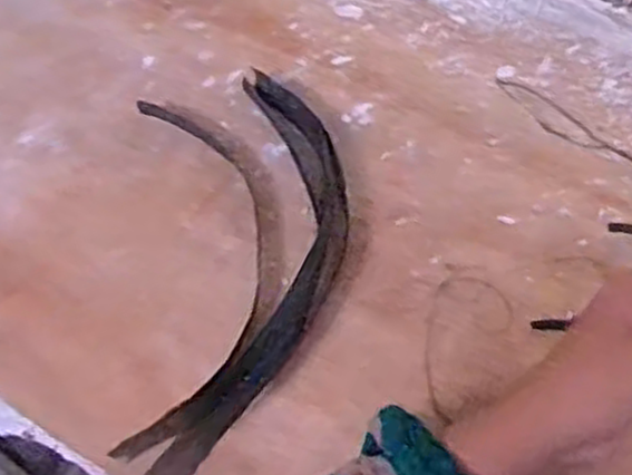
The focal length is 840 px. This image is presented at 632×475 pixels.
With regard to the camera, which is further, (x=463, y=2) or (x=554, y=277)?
(x=463, y=2)

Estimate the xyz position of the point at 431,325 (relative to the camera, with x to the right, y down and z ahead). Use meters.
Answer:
(0.070, 0.052, 0.501)

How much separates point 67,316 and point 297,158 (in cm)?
17.3

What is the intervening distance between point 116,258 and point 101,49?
0.673 feet

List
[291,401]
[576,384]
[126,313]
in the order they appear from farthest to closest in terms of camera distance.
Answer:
[126,313] → [291,401] → [576,384]

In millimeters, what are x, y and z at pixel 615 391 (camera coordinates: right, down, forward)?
(136, 70, 373)

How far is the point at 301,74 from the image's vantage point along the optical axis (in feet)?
2.07

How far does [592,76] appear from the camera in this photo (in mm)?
592

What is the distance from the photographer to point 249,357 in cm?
49.6

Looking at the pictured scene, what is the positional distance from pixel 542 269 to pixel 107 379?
264 mm

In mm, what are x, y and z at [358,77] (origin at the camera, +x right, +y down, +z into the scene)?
(32, -121, 628)

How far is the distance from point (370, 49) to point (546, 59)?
0.447ft

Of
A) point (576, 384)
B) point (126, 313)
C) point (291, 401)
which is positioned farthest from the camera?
point (126, 313)

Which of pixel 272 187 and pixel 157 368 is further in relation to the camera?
pixel 272 187

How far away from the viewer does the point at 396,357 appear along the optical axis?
49.1 cm

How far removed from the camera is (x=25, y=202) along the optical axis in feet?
1.99

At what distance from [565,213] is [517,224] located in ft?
0.11

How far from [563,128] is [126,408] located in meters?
0.33

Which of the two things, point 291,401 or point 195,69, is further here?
point 195,69

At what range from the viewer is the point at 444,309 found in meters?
0.51

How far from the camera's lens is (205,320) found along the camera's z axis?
20.46 inches

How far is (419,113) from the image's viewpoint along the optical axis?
0.60 metres

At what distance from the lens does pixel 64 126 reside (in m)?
0.65
